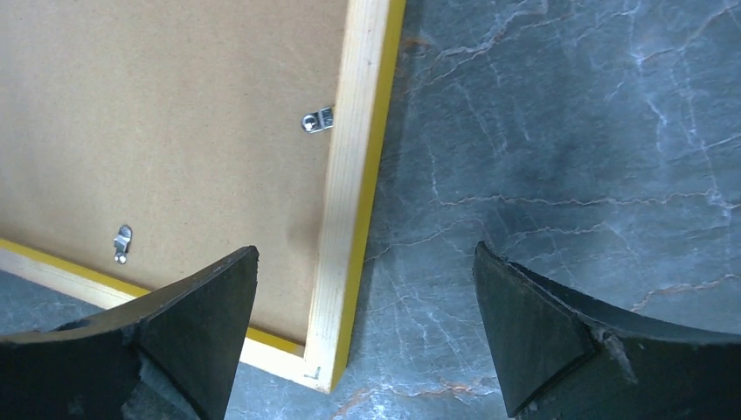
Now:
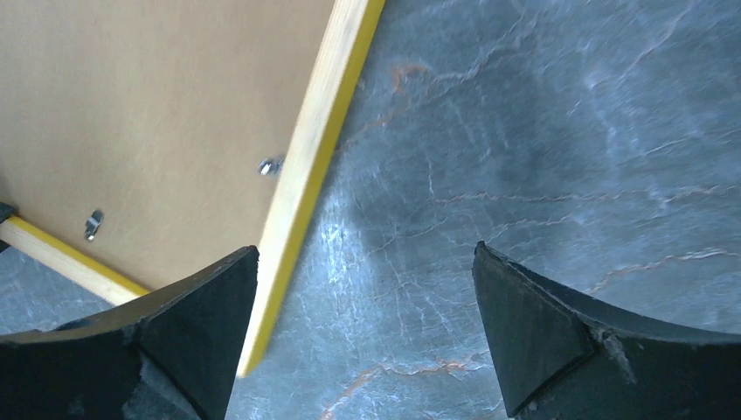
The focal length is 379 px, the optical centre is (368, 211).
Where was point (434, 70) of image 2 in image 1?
[439, 44]
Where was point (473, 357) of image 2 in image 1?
[482, 381]
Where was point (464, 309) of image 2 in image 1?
[473, 328]
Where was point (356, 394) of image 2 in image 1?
[352, 413]
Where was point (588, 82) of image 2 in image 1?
[636, 56]
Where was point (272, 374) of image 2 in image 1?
[260, 388]
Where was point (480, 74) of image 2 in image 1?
[495, 48]
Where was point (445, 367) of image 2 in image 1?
[450, 390]
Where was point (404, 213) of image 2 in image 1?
[402, 217]
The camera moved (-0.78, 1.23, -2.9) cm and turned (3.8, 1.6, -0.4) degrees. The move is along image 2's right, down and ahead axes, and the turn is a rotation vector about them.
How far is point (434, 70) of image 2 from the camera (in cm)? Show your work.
Match in image 1: (439, 44)
Lens distortion: small
Corrected for the turn = (439, 44) rotated by (-3.8, -1.6, 0.4) degrees = (427, 74)
Parallax in x = 427 − 434 = -7 px, too small to triangulate
Estimated depth ≈ 17.4 cm
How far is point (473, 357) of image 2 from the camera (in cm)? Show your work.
Match in image 1: (482, 381)
Lens distortion: small
Corrected for the turn = (482, 381) rotated by (-3.8, -1.6, 0.4) degrees = (473, 411)
Parallax in y = 411 − 357 = 54 px
Pixels from centre = 411 − 211 = 200 px
Depth = (focal length × move down − pixels from centre × move ahead) / parallax = (379 × 1.23 − 200 × (-2.9)) / 54 = (466.17 − (-580)) / 54 = 1046.17 / 54 = 19.4 cm
